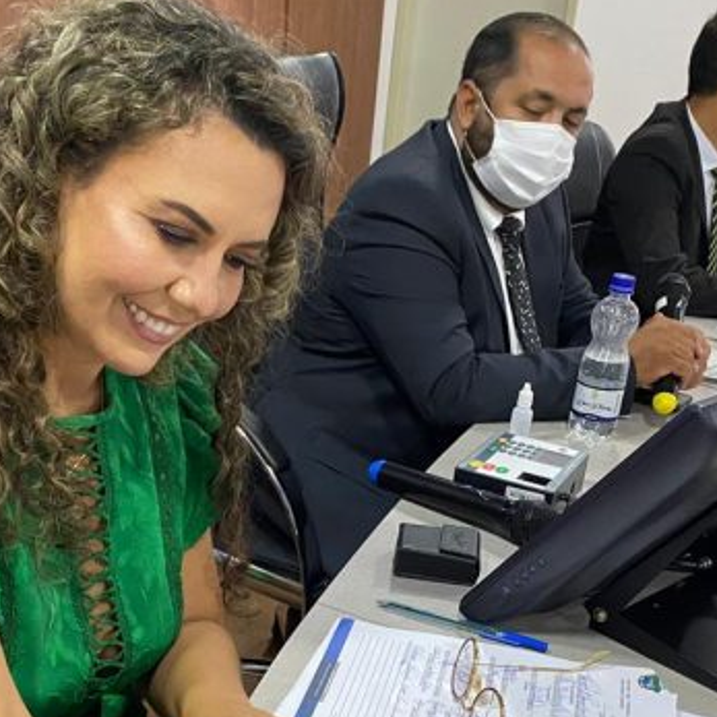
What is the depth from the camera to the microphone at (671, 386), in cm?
203.8
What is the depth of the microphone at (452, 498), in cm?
138.7
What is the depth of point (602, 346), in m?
1.760
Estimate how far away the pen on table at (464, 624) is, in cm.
116.9
